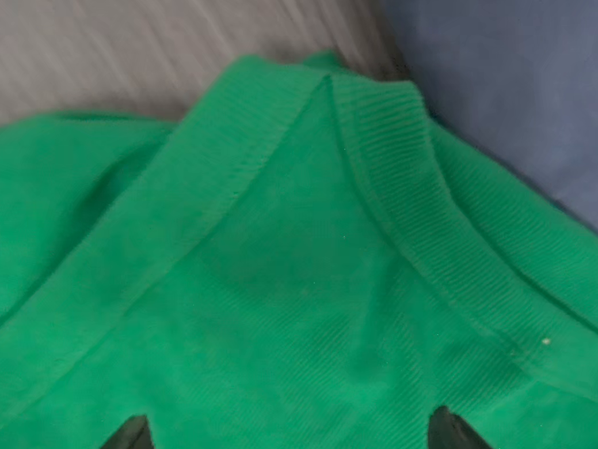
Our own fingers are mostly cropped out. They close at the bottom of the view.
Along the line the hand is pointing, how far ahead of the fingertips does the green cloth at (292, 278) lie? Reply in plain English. The green cloth at (292, 278) lies ahead of the gripper tips, along the gripper axis, by 4.5cm.
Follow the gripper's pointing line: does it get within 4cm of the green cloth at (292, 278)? yes
